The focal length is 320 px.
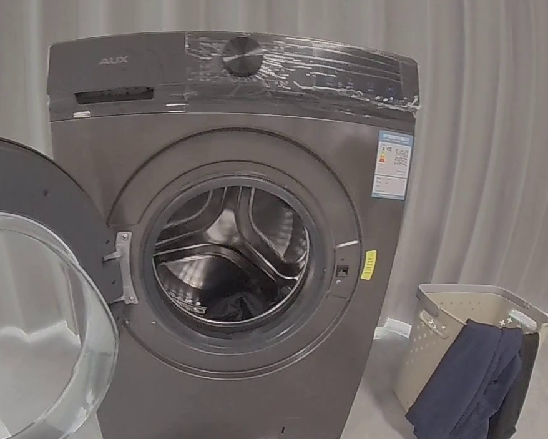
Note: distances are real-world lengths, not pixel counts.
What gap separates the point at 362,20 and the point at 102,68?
0.900m

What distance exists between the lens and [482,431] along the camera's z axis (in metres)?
0.640

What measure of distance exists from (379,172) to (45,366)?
0.588 metres

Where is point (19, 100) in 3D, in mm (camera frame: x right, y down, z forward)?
(-743, -413, 801)

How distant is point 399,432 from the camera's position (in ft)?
2.477

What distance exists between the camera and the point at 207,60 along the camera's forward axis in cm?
45.9

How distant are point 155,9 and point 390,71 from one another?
28.18 inches

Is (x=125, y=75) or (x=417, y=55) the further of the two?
(x=417, y=55)

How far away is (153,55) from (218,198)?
0.398 metres

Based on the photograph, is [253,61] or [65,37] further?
[65,37]

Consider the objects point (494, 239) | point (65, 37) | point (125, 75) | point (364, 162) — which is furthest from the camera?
point (494, 239)

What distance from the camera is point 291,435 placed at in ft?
2.144

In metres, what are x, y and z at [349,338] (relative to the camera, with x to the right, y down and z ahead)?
(0.155, 0.227, 0.617)

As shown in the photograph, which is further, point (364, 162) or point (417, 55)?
point (417, 55)

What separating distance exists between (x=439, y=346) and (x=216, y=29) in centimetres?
105.4

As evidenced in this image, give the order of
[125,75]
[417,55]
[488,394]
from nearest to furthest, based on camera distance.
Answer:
[125,75] < [488,394] < [417,55]

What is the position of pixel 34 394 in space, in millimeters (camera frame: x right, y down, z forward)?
(-307, 216, 301)

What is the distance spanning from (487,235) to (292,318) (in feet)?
3.906

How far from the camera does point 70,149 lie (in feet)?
1.456

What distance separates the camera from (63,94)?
1.363 feet

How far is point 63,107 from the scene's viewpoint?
42.8 cm

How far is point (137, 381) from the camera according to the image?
54.4 cm

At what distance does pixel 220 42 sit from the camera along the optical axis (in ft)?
1.511
